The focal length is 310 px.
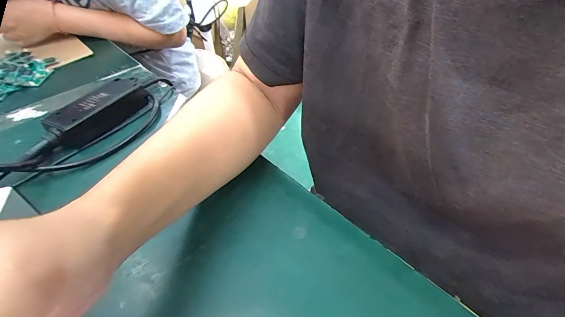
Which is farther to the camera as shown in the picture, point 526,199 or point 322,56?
point 322,56

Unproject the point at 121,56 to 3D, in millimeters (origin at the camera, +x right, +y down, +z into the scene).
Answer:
(-344, -218, 657)

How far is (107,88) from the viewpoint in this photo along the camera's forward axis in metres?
0.412

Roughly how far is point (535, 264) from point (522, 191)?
0.058 meters

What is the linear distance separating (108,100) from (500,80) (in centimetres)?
40.5

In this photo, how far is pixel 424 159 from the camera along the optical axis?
22.3 cm

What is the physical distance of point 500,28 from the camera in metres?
0.149

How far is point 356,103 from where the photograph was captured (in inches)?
10.44

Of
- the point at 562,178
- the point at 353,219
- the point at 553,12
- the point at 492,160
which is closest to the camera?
the point at 553,12

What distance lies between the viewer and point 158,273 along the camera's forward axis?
0.837 ft

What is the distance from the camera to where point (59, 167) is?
0.339 m

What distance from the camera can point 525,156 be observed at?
17.2 centimetres

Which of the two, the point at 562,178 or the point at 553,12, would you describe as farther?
the point at 562,178

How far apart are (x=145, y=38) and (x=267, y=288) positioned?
77.4 cm

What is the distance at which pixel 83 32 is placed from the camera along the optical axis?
598 mm

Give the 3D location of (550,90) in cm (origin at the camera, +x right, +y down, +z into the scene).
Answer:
(13.1, -3.3, 15.0)

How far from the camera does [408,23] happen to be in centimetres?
19.7

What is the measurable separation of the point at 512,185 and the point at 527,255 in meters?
0.057

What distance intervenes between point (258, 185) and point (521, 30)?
234 mm

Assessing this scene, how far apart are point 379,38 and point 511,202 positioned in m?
0.136

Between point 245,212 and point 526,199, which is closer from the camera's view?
point 526,199

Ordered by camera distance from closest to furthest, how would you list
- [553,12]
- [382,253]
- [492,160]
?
1. [553,12]
2. [492,160]
3. [382,253]

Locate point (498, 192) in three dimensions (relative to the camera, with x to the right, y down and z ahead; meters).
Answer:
(0.132, 0.021, 0.189)
